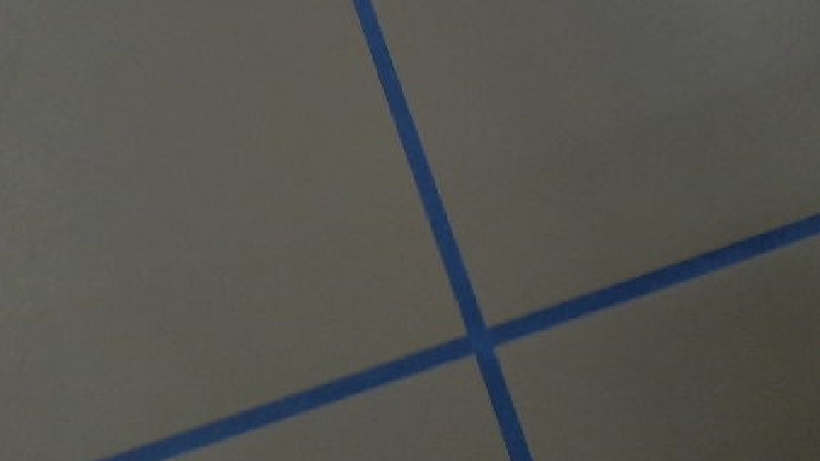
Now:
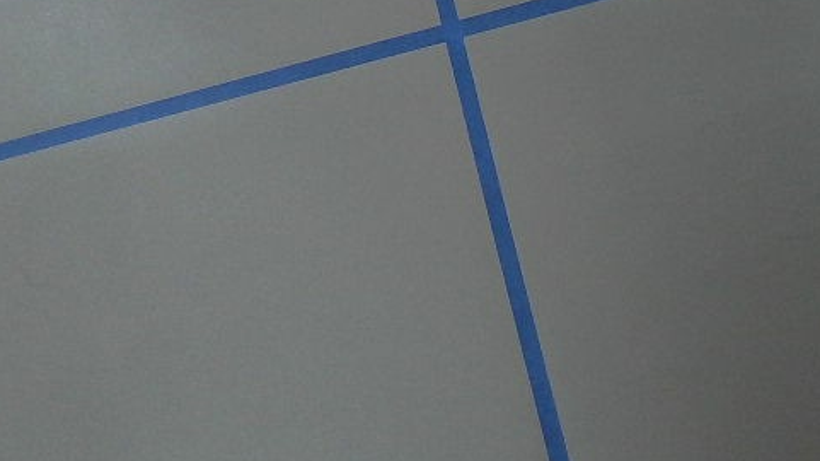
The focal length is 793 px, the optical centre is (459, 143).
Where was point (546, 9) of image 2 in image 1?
[581, 310]
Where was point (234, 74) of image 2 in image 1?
[230, 409]
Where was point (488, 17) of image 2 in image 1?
[518, 324]
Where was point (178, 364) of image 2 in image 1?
out of view
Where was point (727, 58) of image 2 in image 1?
[781, 355]
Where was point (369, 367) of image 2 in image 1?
out of view
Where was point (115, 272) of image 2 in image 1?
out of view
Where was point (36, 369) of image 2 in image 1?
out of view
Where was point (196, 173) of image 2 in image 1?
out of view
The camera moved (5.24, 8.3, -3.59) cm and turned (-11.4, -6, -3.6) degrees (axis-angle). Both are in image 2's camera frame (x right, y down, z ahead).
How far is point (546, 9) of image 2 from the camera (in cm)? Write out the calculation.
Same point in image 1: (581, 310)
Lens distortion: small
Corrected for the turn = (581, 310) rotated by (11.4, 6, 3.6) degrees = (658, 161)
Disparity in y = 161 - 9 = 152 px
Pixels from centre = 161 - 143 = 18 px
Depth = (focal length · move down - pixels from centre · move ahead) / disparity = (793 · 8.3 - 18 · (-3.59)) / 152 = (6581.9 - (-64.62)) / 152 = 6646.52 / 152 = 43.7 cm
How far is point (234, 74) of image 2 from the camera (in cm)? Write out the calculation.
Same point in image 1: (230, 409)
Lens distortion: small
Corrected for the turn = (230, 409) rotated by (11.4, 6, 3.6) degrees = (315, 227)
Disparity in y = 227 - 74 = 153 px
Pixels from centre = 227 - 143 = 84 px
Depth = (focal length · move down - pixels from centre · move ahead) / disparity = (793 · 8.3 - 84 · (-3.59)) / 153 = (6581.9 - (-301.56)) / 153 = 6883.46 / 153 = 45.0 cm
